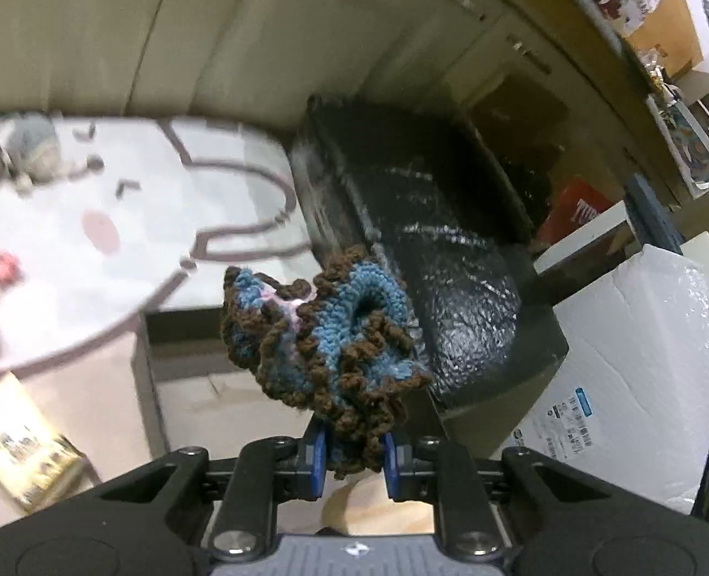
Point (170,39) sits 277mm from the camera.
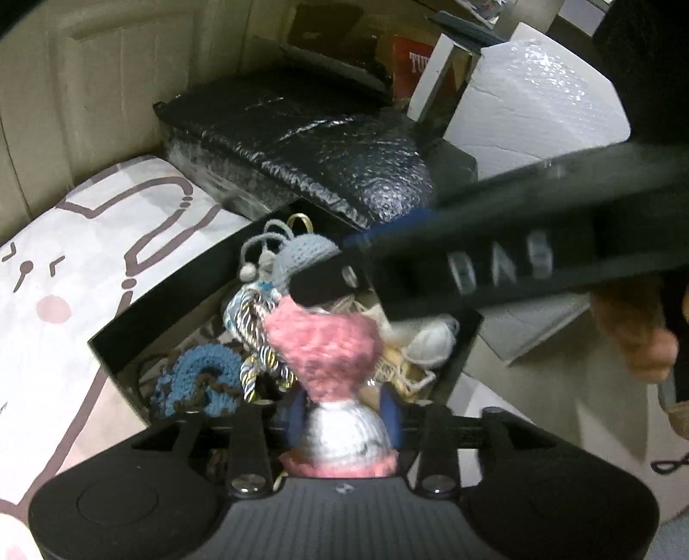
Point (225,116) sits 247mm from the camera.
